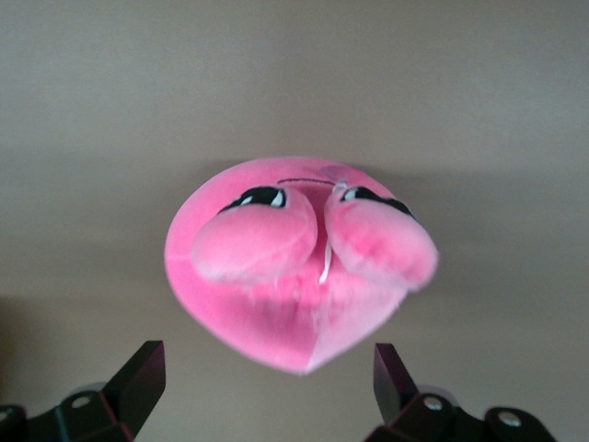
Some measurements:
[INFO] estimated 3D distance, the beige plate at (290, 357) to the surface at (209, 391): not in view
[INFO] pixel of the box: no box in this image
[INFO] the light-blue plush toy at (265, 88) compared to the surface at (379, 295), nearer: not in frame
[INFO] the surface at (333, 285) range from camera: 20 centimeters
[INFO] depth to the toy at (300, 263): 16 centimeters
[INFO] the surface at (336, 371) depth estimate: 37 centimeters
